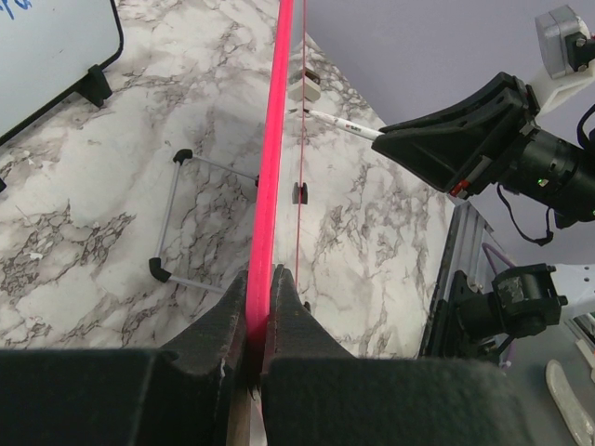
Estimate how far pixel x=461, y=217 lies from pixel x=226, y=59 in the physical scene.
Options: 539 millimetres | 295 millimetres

539 millimetres

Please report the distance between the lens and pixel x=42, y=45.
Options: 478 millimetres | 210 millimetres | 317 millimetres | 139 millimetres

317 millimetres

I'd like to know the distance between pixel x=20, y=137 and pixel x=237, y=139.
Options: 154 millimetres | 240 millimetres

240 millimetres

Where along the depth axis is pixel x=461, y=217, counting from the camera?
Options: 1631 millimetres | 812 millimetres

812 millimetres

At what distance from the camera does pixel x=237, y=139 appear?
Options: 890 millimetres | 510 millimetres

510 millimetres

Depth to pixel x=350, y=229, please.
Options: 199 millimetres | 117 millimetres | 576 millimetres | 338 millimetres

576 millimetres

